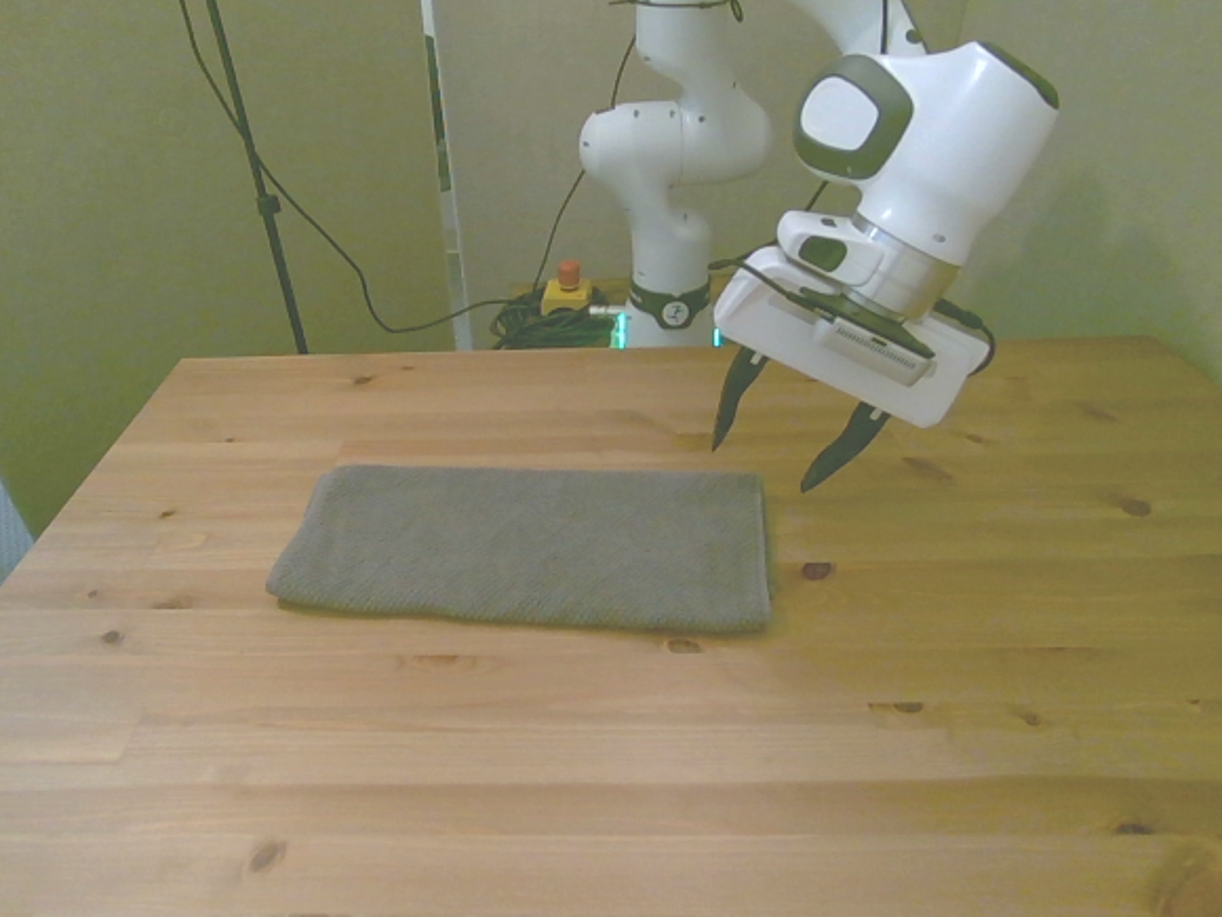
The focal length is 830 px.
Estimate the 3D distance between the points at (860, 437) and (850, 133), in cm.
23.8
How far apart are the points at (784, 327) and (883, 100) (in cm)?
17.2
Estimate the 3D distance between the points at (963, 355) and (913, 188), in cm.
14.0
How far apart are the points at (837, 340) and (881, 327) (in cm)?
3.4
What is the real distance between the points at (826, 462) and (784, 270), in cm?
17.6
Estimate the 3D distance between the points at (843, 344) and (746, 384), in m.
0.08
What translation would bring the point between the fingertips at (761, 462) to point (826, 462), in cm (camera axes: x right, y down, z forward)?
4.9, -0.1, -2.2
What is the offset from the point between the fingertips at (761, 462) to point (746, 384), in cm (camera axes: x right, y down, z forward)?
-2.2, -6.6, -4.0
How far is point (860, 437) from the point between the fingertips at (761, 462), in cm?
8.3
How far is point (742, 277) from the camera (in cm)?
62.9
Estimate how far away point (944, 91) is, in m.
0.56
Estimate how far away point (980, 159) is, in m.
0.55
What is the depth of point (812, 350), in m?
0.65
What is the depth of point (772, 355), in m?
0.66
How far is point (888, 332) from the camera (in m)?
0.63
